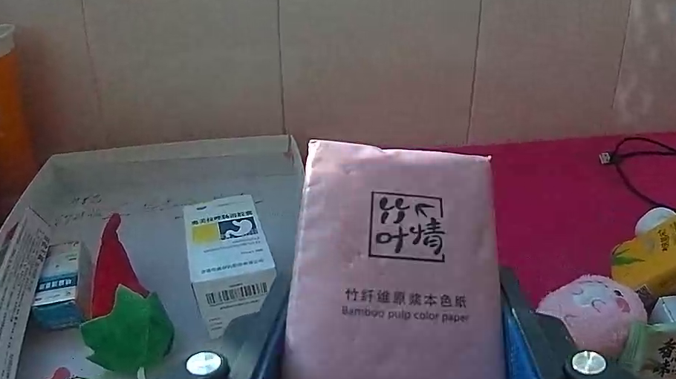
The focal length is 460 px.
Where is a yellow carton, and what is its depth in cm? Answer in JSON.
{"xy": [666, 257], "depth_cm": 26.0}
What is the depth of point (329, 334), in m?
0.090
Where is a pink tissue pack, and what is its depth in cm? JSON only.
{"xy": [394, 331], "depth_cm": 9.1}
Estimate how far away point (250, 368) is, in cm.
7.7
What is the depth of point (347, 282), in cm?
9.7
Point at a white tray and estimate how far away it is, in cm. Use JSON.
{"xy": [146, 184], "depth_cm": 39.1}
